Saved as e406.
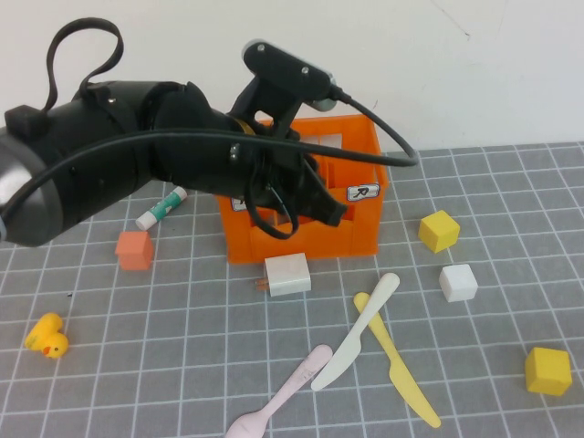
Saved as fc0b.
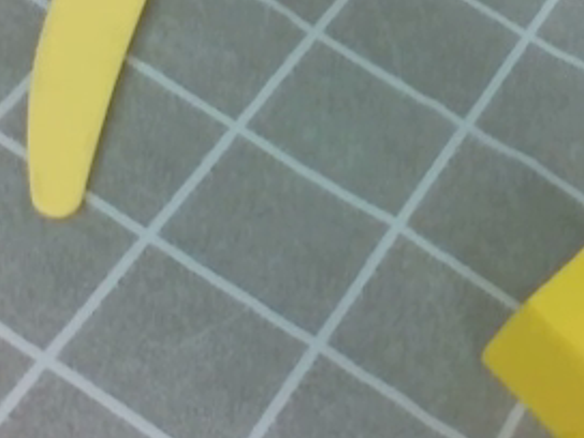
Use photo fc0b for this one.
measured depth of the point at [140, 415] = 11 inches
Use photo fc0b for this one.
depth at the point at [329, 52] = 14 inches
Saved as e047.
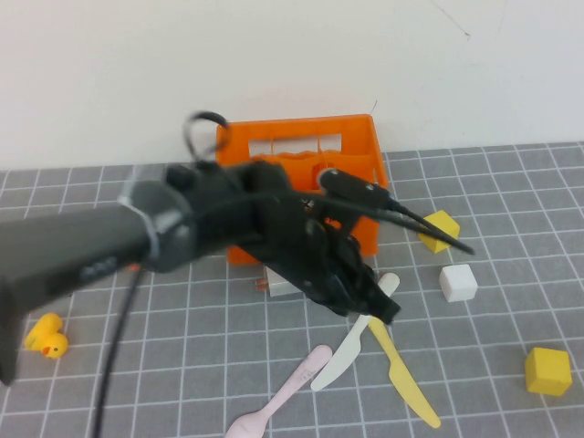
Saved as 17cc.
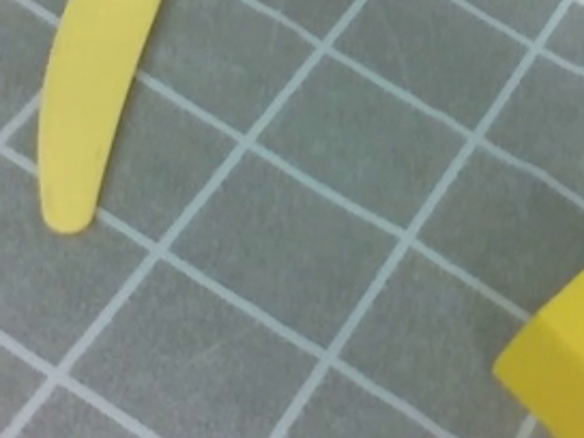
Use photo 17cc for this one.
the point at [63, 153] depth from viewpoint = 12 inches
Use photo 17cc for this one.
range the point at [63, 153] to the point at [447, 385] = 4 inches
